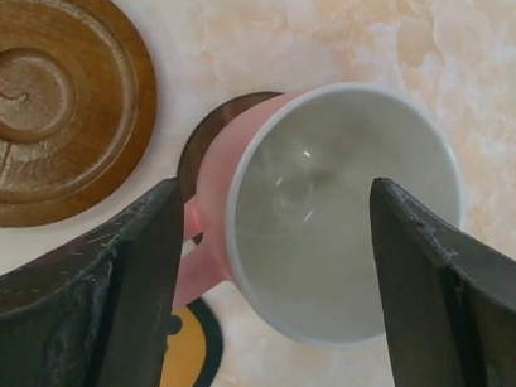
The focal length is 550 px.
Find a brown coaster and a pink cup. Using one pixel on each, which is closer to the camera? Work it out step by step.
Brown coaster: pixel (14, 85), depth ≈ 22.9 cm
Pink cup: pixel (297, 156), depth ≈ 25.6 cm
Comparison: 22.9 < 25.6
Closer: brown coaster
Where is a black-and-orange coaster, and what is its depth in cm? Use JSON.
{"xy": [192, 347], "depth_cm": 25.6}
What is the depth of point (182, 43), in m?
0.26
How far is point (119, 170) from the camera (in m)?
0.24
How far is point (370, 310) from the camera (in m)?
0.18
